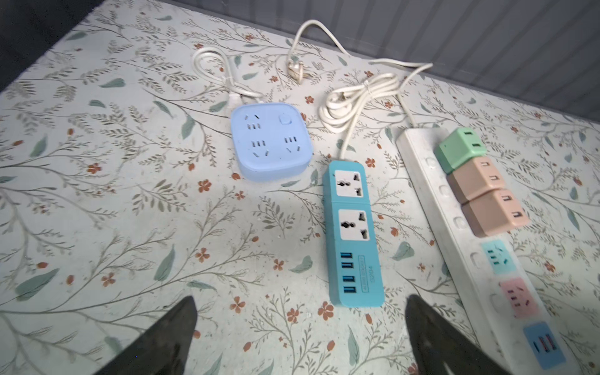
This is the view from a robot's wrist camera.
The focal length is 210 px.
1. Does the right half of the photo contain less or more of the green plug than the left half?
More.
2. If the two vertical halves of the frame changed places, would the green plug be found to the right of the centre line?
No.
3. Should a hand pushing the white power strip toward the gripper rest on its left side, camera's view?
No.
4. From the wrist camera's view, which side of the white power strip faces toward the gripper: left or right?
Left.
